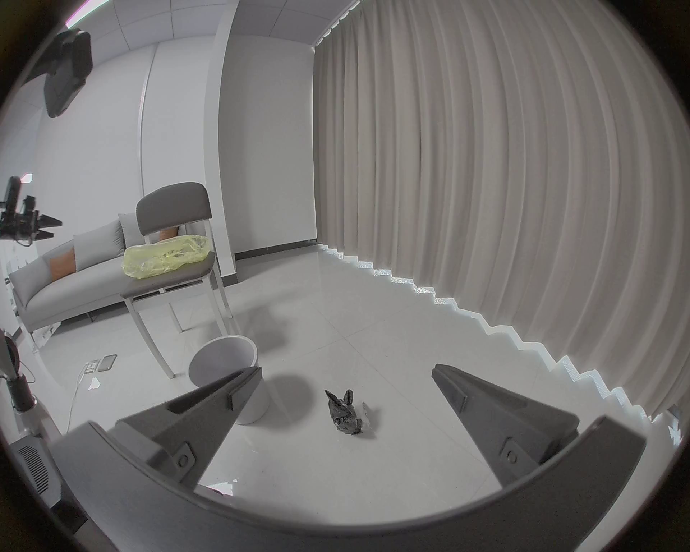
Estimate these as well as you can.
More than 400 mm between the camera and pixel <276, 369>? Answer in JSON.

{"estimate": true}

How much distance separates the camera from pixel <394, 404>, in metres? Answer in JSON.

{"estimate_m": 0.565}

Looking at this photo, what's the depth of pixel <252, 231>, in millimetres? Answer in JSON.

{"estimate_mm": 2060}

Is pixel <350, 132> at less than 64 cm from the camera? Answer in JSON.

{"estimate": false}

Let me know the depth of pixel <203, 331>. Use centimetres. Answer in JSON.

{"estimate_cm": 90.5}

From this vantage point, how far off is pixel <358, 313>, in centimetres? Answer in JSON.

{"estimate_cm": 109.3}

